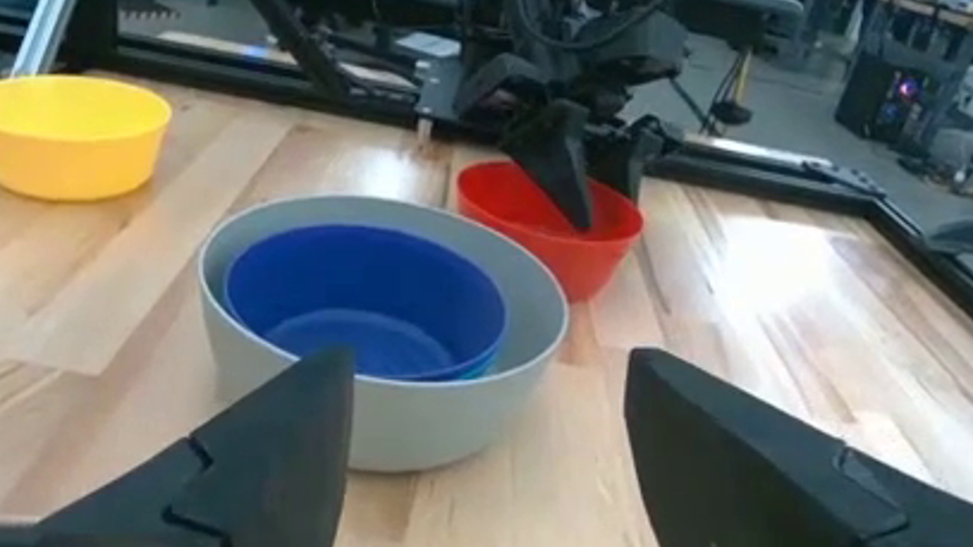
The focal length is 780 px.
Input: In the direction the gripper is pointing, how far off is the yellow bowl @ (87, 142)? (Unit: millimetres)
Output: 339 millimetres.
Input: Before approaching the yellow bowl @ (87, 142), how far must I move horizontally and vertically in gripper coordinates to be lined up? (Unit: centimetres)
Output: Left 21.0 centimetres; down 4.6 centimetres.
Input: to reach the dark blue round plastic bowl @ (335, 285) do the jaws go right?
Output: Nope.
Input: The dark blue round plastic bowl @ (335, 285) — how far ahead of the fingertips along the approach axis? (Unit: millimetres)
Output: 252 millimetres.
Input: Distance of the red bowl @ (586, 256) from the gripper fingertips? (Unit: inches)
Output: 13.4 inches.
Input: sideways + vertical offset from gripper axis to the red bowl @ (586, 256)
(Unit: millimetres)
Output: Right 76 millimetres; down 107 millimetres.
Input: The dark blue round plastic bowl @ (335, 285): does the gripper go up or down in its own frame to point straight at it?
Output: Down.
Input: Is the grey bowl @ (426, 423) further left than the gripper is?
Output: Yep.
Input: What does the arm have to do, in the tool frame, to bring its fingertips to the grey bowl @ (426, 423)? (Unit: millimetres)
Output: Left 13 millimetres; down 109 millimetres; forward 150 millimetres.
